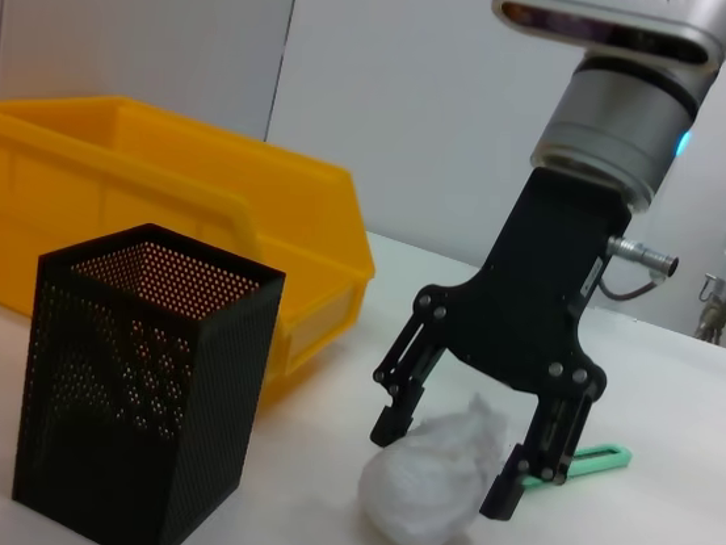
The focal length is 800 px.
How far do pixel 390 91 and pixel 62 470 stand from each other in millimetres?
572

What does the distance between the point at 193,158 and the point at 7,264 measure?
0.142 metres

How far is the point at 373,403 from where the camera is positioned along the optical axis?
19.13 inches

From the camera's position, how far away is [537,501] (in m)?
0.432

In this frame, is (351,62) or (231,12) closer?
(231,12)

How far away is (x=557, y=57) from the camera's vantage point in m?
0.758

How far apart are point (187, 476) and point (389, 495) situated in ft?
0.279

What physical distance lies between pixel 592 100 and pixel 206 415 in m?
0.197

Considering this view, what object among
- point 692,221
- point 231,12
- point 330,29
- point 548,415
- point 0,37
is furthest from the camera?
point 692,221

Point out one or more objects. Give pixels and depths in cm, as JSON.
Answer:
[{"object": "white crumpled paper ball", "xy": [435, 487], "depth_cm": 33.9}]

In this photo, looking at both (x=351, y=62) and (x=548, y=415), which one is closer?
(x=548, y=415)

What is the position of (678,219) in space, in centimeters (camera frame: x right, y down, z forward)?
(93.3, -15.7, 242.7)

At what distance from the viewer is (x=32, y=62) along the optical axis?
0.480 metres

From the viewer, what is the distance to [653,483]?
481mm

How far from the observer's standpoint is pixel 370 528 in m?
0.374

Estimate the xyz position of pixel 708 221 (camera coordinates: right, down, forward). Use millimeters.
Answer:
(1006, -150, 2393)

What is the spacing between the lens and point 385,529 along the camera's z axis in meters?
0.345

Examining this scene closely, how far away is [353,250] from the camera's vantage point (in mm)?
521
